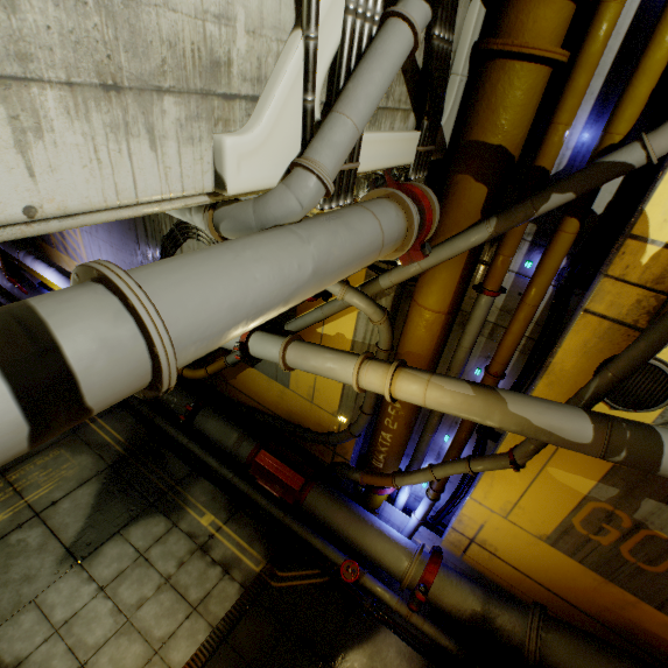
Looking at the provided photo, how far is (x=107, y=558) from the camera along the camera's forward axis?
690 centimetres

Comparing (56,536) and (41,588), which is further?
(56,536)

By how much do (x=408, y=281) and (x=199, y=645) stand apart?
6.84 m

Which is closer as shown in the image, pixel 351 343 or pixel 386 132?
pixel 386 132

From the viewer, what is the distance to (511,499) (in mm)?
6318

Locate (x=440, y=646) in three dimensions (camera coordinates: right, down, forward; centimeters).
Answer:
(184, 542, 631)

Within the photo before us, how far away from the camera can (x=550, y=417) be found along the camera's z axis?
13.7 ft

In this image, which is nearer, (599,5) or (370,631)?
(599,5)

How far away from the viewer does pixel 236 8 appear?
185 cm

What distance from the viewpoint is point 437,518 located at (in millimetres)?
8064

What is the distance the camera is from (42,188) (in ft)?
4.88

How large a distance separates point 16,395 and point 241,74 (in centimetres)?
186

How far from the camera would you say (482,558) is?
7.28 meters

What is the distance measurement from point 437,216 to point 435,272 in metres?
1.56

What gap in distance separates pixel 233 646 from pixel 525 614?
486 cm

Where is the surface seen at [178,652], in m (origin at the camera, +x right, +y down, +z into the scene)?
(-2.52, 5.18, 5.93)

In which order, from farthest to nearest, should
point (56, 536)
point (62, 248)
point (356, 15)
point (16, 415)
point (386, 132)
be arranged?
point (62, 248) > point (56, 536) > point (386, 132) > point (356, 15) > point (16, 415)

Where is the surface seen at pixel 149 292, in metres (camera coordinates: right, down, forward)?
(-0.76, -0.17, 1.55)

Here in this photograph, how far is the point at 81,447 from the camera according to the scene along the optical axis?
8772mm

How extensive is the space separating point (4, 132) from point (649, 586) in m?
8.59

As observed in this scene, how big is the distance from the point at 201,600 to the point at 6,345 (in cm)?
729

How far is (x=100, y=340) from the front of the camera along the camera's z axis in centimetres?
136

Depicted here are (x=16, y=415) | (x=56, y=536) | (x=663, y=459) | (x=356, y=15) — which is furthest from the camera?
(x=56, y=536)
